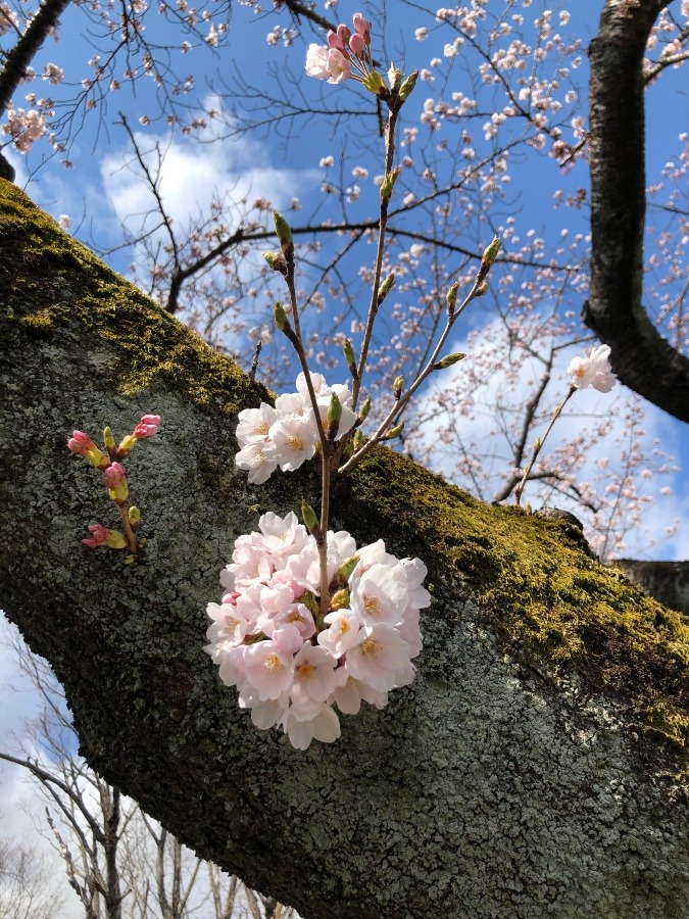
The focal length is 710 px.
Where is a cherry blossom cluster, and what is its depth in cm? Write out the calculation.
Location: (309, 639)
Endpoints: (215, 662), (424, 588)
Apparent size = √((424 - 215)² + (662 - 588)²) = 222 px
Physical size ≈ 11.0 cm
Depth = focal length · physical size / apparent size = 710 · 11.0 / 222 = 35.2 cm
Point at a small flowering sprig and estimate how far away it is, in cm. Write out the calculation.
Location: (308, 570)
Endpoints: (303, 748), (370, 23)
Apparent size = √((370 - 303)² + (748 - 23)²) = 728 px
Physical size ≈ 37.3 cm
Depth = focal length · physical size / apparent size = 710 · 37.3 / 728 = 36.4 cm
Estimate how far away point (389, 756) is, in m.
0.39
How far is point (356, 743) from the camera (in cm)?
39.4
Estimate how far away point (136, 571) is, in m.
0.43
